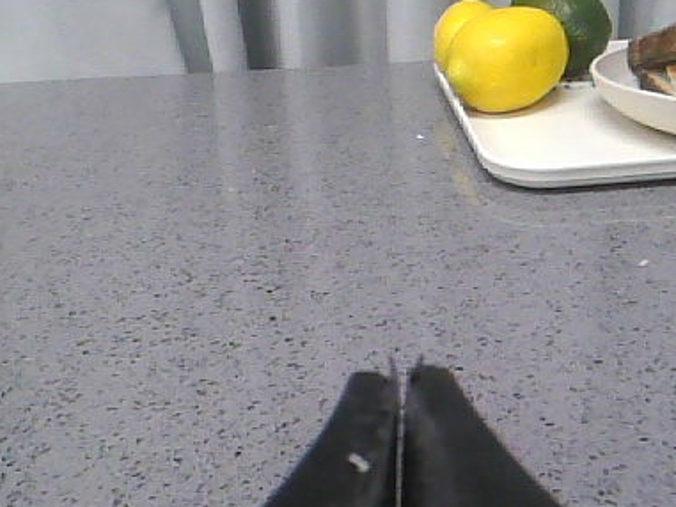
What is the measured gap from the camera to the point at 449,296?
0.33 meters

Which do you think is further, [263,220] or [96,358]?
[263,220]

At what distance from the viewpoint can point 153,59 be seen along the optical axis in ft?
2.31

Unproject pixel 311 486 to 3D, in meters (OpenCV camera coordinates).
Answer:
(-0.003, 0.023, 0.089)

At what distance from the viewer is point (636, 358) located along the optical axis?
276mm

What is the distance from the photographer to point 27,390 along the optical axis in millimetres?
295

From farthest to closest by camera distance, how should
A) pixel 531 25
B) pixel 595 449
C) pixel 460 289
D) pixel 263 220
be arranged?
pixel 531 25 → pixel 263 220 → pixel 460 289 → pixel 595 449

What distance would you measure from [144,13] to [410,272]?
1.412 feet

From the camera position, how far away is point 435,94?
59.4 centimetres

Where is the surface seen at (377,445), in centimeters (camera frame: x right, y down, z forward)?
(0.4, 2.2, 9.9)

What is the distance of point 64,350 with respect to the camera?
0.32m

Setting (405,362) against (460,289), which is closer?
(405,362)

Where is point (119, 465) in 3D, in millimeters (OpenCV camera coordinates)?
(-62, 60, 255)

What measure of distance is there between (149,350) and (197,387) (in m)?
0.03

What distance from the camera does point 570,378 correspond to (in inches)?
10.61

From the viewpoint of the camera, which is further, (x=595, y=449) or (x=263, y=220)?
(x=263, y=220)

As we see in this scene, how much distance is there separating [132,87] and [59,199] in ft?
0.78

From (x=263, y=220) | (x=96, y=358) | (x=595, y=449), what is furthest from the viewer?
(x=263, y=220)

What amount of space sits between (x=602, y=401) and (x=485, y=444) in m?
0.18

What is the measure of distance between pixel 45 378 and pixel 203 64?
18.68 inches

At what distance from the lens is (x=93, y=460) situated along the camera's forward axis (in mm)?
257

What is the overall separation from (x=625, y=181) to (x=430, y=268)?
0.423ft

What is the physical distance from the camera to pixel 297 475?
0.09 meters
